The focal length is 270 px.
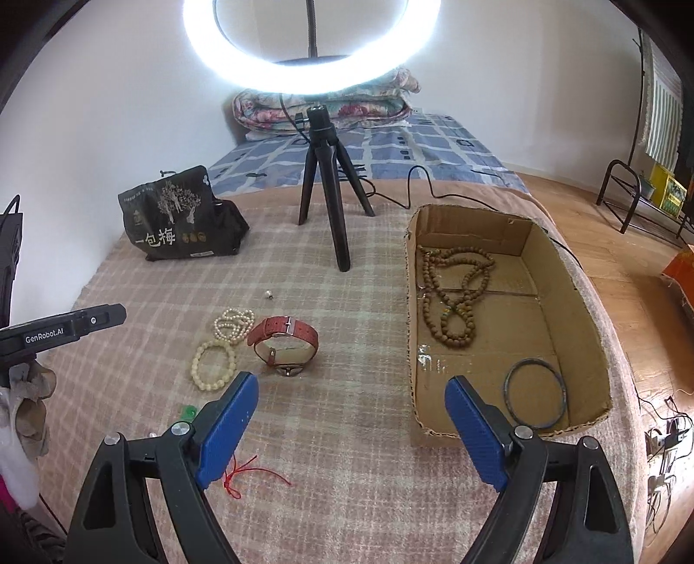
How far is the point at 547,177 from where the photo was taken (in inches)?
50.26

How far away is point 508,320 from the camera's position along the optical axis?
0.247 metres

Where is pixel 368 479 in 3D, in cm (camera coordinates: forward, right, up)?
(17.3, 1.5, -13.7)

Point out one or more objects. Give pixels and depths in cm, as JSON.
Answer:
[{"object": "brown cardboard box", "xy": [560, 303], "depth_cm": 21.5}]

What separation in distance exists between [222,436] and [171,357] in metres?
0.253

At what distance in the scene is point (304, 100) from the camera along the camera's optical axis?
2.697ft

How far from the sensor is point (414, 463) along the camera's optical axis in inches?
6.96

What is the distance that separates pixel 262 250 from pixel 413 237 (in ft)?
0.722

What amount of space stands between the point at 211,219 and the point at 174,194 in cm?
7.6

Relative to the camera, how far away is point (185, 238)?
35.4 cm

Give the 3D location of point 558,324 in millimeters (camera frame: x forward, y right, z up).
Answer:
(214, 217, -24)

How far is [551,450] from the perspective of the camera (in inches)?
2.24

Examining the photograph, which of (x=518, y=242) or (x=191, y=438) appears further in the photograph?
(x=518, y=242)

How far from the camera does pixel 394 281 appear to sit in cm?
30.8

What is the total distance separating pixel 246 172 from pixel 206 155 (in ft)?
1.076

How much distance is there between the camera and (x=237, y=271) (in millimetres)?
348

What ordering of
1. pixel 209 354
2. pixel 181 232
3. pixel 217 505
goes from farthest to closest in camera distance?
pixel 181 232 → pixel 209 354 → pixel 217 505

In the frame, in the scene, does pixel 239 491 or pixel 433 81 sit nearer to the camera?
pixel 239 491
